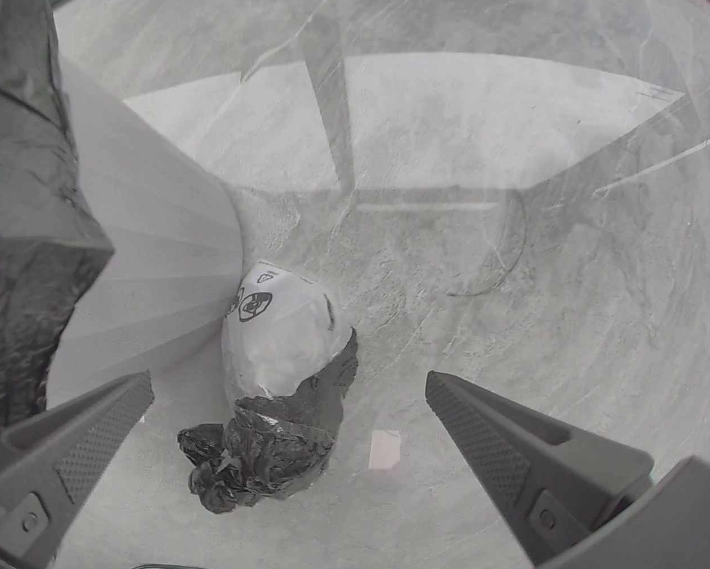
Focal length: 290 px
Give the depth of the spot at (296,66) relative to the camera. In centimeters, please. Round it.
20 cm
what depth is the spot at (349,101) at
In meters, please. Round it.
0.20 m
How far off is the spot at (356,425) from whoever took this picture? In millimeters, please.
222 mm
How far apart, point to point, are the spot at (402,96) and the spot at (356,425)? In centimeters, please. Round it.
26 cm
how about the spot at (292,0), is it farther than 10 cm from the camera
yes
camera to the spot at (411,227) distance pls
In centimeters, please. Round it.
21 cm
